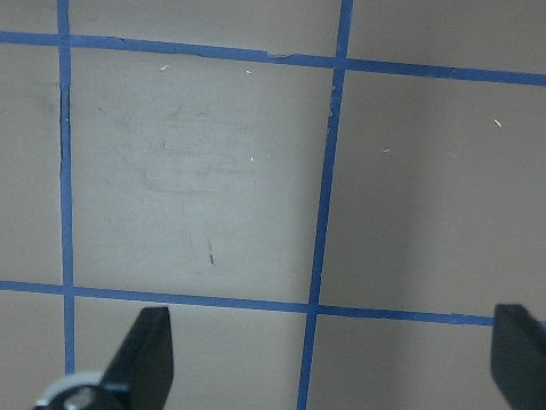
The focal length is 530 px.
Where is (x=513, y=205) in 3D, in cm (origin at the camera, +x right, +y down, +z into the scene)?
(22.5, 0.0, 49.3)

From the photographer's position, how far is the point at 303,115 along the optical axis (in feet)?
1.56

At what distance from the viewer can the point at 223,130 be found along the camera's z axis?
48.1 cm

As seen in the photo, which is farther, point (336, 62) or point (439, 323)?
point (439, 323)

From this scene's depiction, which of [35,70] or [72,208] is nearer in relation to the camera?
[35,70]

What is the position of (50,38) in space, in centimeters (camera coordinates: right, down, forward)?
(-19.1, -14.4, 46.1)

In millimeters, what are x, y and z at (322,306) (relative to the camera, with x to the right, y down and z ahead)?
(49, 100, 530)

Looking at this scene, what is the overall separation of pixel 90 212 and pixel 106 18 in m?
0.18

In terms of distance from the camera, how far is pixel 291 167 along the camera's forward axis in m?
0.49

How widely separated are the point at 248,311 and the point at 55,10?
32.4 cm

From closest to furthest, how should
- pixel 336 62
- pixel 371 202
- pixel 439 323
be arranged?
1. pixel 336 62
2. pixel 371 202
3. pixel 439 323

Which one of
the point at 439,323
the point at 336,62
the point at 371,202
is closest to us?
the point at 336,62

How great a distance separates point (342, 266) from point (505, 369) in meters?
0.38

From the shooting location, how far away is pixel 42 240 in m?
0.52

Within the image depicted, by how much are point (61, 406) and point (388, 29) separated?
42.1cm

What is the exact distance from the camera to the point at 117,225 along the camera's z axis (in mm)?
511

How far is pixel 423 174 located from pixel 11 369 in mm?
455

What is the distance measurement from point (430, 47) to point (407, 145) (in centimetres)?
8.8

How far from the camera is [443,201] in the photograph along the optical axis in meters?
0.49

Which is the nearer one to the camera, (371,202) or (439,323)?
(371,202)

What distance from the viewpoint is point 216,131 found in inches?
18.95

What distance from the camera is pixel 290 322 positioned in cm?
53.6

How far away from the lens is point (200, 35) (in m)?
0.46
